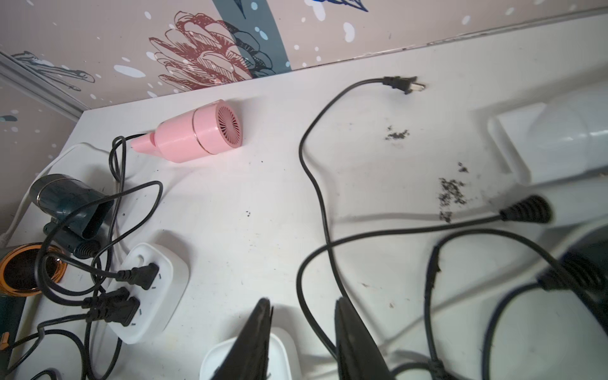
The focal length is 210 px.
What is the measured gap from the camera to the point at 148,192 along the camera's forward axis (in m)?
0.38

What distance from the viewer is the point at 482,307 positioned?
0.619 feet

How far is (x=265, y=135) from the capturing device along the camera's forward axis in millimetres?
343

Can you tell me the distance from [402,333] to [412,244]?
7.9 cm

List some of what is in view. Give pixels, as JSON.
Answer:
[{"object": "black cord", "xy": [299, 280]}]

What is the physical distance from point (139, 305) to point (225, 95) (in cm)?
34.1

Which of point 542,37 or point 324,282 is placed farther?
point 542,37

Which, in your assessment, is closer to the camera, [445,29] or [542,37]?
[542,37]

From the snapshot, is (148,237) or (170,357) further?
(148,237)

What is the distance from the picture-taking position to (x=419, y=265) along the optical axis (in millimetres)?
216

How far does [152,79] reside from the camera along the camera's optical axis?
1.584 feet

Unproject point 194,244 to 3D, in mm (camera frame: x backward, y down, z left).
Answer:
(-307, 77, 155)

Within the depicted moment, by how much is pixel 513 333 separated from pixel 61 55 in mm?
841

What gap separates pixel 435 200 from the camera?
234mm

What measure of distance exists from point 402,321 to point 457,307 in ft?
0.16

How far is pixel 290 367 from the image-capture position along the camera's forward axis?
0.633ft

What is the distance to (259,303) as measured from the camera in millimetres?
90

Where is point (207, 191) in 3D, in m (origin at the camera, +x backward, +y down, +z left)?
(-0.337, 0.005, 0.149)
